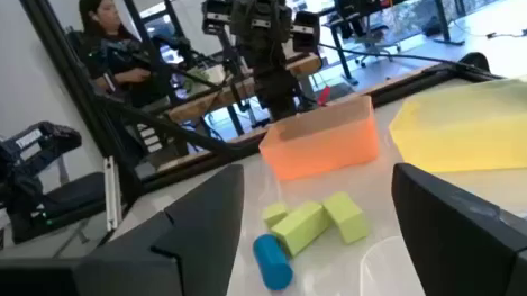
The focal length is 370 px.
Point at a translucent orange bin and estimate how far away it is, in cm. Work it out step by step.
Pixel: (321, 135)
Opposite edges: (260, 154), (376, 124)
Span in the image = √((376 − 260)² + (154 − 124)²) = 120 px
Real span ≈ 18.3 cm
Depth = focal length × real span ÷ span in the image = 370 × 18.3 ÷ 120 = 56.4 cm
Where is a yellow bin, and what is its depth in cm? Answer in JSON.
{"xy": [487, 124], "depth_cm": 40.3}
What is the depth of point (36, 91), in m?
2.381
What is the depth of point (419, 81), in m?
0.794
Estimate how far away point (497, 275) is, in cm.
6.5
